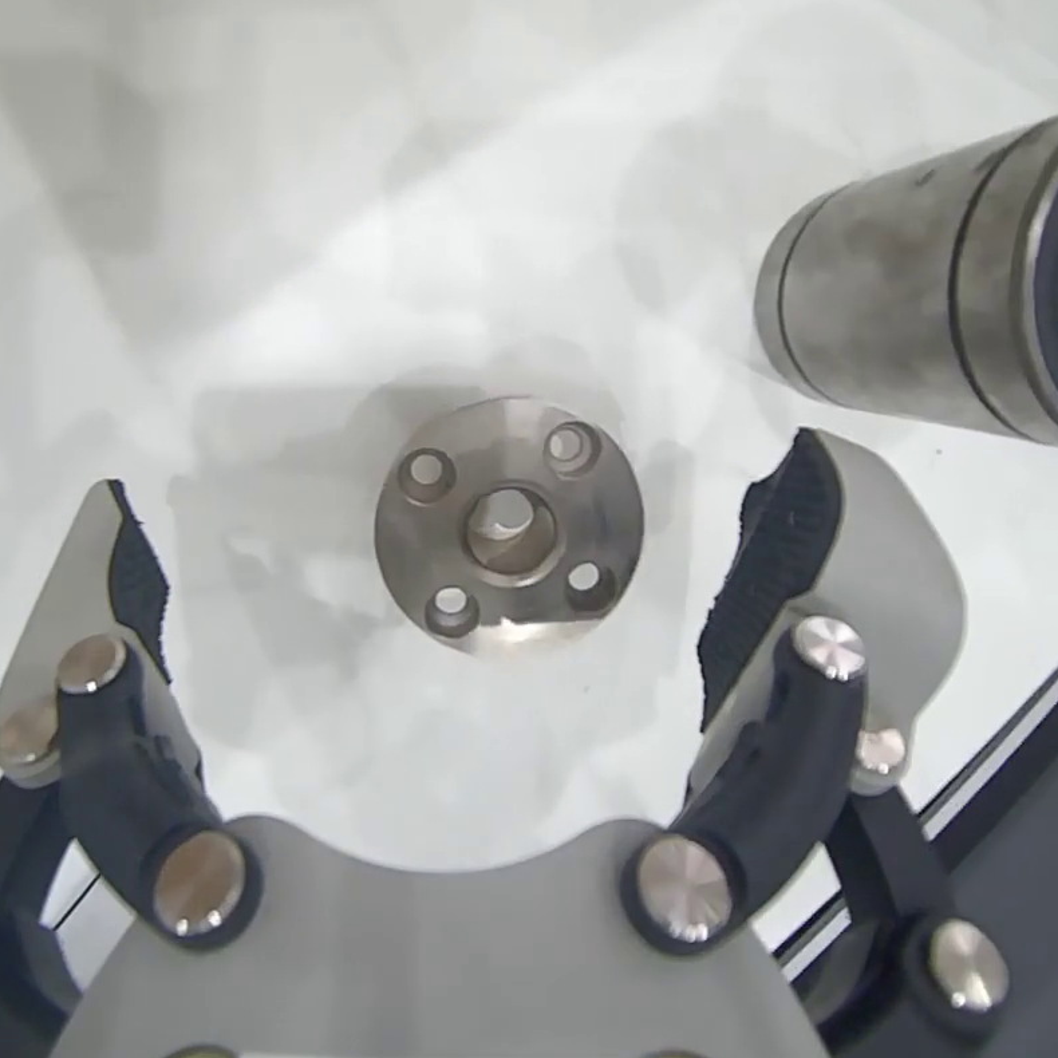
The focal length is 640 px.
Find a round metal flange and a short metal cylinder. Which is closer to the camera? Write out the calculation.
Round metal flange: pixel (510, 513), depth ≈ 12.0 cm
Short metal cylinder: pixel (987, 296), depth ≈ 8.7 cm
Comparison: 8.7 < 12.0
Closer to the camera: short metal cylinder
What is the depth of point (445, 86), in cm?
14.0
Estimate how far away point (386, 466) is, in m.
0.156
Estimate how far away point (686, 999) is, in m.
0.051
